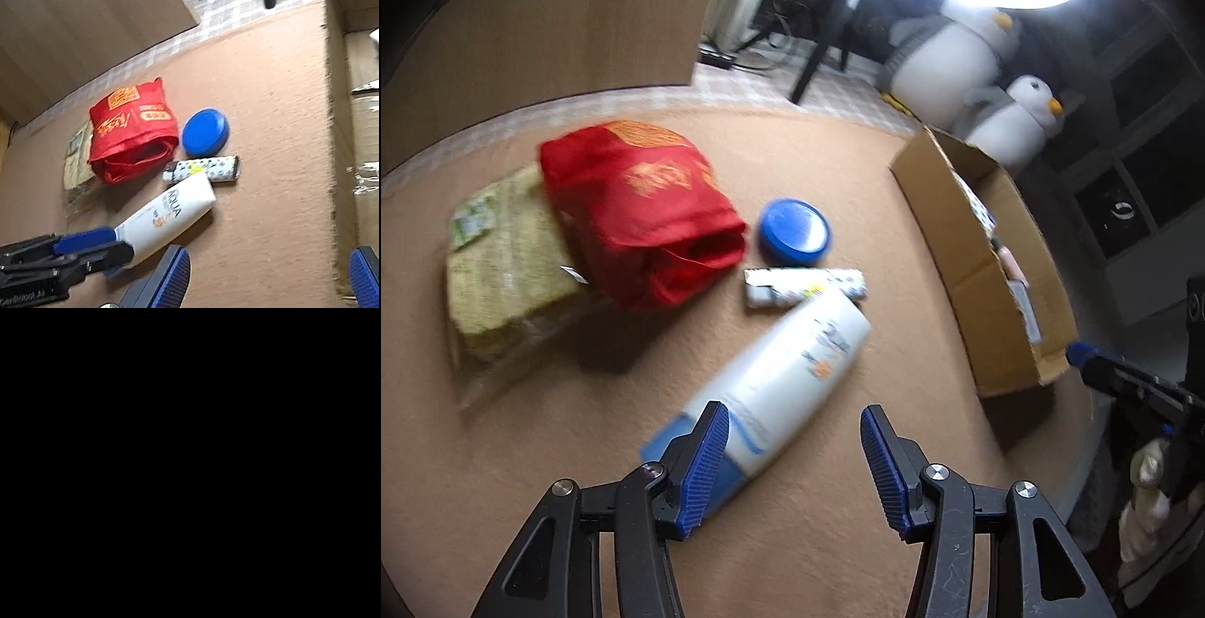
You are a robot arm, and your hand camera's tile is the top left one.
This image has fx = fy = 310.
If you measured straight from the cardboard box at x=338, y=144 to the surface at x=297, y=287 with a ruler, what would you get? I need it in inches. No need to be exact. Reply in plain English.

Taking depth into account, the cardboard box at x=338, y=144 and the surface at x=297, y=287 are 4 in apart.

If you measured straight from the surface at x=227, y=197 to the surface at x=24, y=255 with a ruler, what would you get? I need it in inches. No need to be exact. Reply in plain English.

Taking depth into account, the surface at x=227, y=197 and the surface at x=24, y=255 are 7 in apart.

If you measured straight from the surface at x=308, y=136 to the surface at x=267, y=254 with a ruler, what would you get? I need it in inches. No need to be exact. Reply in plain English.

Taking depth into account, the surface at x=308, y=136 and the surface at x=267, y=254 are 4 in apart.

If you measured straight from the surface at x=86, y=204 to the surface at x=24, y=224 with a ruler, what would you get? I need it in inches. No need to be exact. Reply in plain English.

Taking depth into account, the surface at x=86, y=204 and the surface at x=24, y=224 are 8 in apart.

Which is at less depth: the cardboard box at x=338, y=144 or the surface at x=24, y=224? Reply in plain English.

In the comparison between the cardboard box at x=338, y=144 and the surface at x=24, y=224, the closer to the camera is the cardboard box at x=338, y=144.

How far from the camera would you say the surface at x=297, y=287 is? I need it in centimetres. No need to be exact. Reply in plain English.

The z-distance from the camera to the surface at x=297, y=287 is 20 cm.

